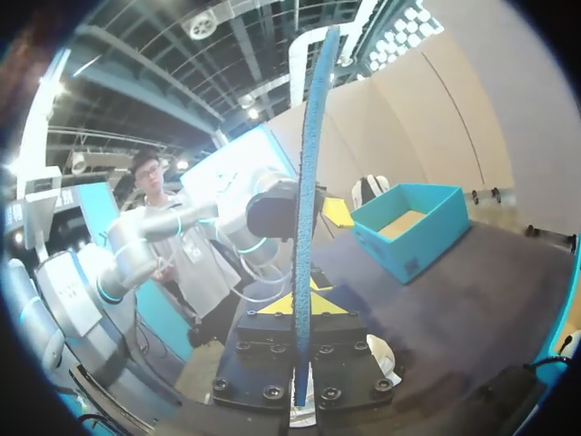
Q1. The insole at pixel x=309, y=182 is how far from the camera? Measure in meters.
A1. 0.08

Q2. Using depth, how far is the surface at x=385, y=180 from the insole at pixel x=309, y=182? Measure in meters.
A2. 1.88

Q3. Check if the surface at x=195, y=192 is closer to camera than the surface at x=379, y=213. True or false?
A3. false

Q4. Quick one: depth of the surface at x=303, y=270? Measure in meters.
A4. 0.08

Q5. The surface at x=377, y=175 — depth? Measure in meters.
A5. 2.03

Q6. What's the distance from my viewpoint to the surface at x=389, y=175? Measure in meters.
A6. 2.04

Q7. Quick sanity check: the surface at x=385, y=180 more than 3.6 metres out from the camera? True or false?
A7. false

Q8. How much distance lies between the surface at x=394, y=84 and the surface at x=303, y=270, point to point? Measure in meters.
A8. 2.45

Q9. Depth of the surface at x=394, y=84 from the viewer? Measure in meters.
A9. 1.59

